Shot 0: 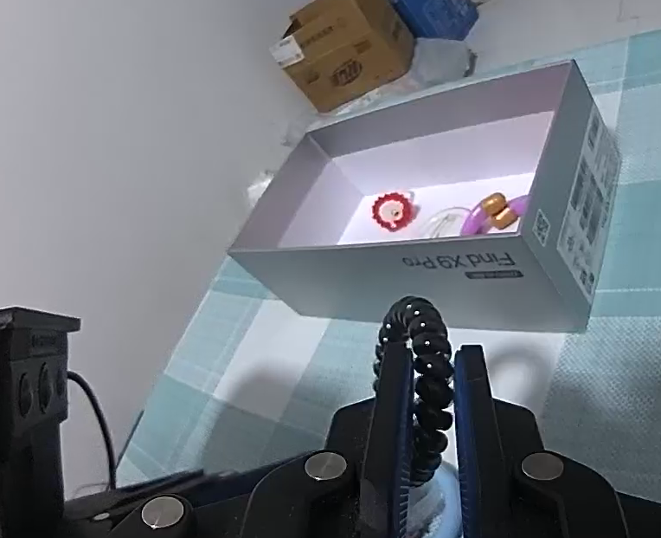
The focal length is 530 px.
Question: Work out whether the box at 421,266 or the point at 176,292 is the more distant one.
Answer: point at 176,292

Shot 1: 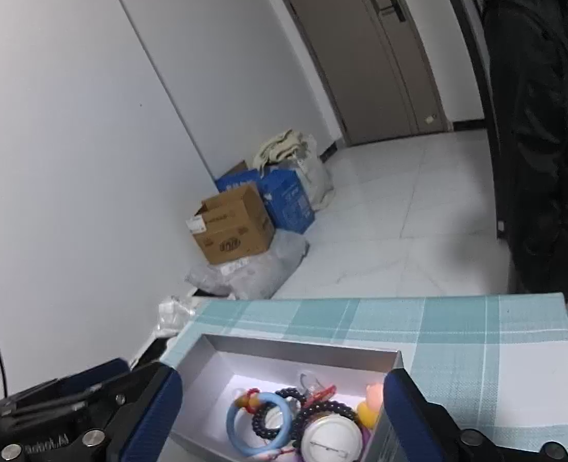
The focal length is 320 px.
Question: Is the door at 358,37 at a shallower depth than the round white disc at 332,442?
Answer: no

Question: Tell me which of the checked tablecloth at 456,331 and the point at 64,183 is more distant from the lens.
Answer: point at 64,183

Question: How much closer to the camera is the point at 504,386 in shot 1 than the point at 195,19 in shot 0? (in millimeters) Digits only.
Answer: 961

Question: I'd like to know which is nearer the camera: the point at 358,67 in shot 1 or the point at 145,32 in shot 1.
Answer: point at 145,32 in shot 1

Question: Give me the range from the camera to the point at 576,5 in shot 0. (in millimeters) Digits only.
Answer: 1113

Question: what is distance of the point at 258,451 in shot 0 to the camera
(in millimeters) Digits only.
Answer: 275

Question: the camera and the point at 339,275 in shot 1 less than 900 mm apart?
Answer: no

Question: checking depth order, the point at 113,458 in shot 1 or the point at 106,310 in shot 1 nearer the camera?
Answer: point at 113,458 in shot 1

